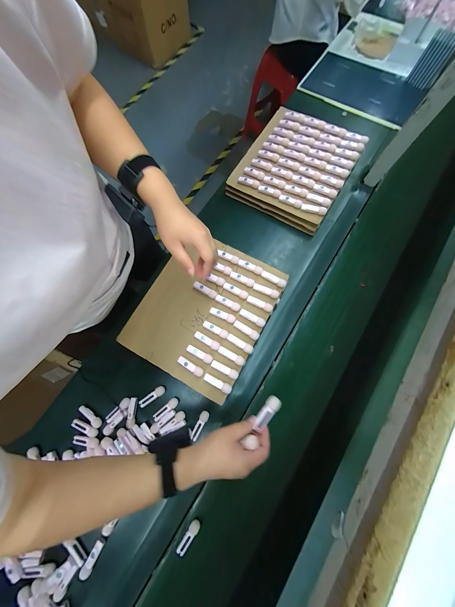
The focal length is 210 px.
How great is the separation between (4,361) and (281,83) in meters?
1.660

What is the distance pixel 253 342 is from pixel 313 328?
18.0 cm

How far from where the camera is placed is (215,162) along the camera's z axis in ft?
5.253

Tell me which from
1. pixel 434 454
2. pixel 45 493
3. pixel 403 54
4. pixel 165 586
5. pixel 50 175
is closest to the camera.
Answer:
pixel 434 454

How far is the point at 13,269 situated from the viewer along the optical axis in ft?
0.658

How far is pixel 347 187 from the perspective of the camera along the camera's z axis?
2.181 ft

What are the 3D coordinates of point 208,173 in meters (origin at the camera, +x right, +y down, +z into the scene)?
(-0.136, -0.952, 1.575)

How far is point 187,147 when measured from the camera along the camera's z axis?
167.3 centimetres

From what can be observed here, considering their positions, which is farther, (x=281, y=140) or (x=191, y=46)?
(x=191, y=46)

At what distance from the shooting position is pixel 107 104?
0.306m

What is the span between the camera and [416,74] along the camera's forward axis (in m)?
0.718

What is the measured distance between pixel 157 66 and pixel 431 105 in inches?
89.33

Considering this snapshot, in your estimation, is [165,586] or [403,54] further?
[403,54]

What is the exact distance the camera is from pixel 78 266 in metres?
0.262

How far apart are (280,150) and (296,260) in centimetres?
34.0

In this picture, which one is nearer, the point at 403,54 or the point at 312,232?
the point at 312,232

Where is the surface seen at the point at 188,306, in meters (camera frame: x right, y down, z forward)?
(-0.097, 0.009, 0.538)

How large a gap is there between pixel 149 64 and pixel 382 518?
9.019 ft

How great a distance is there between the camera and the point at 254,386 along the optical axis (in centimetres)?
53.2

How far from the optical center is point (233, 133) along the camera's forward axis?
5.273 feet

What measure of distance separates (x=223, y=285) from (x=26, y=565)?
0.712m

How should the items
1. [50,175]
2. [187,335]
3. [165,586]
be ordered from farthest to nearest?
[165,586] → [187,335] → [50,175]

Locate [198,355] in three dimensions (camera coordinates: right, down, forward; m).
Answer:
(-0.066, 0.120, 0.491)
